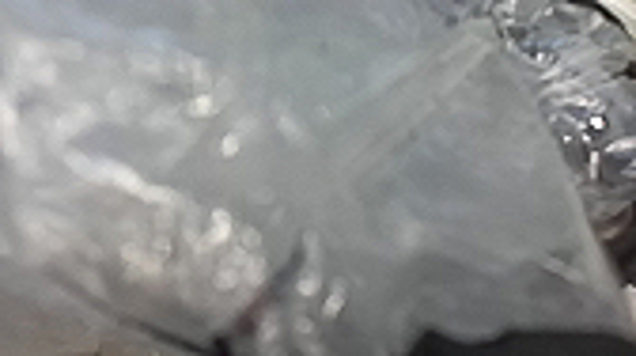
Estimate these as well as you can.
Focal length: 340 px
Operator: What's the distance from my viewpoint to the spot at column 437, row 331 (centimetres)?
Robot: 7.5 cm
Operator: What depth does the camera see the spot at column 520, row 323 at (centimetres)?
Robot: 14.5 cm
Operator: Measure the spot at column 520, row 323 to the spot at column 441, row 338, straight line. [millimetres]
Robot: 98 mm
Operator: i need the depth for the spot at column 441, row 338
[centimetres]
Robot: 7.2 cm
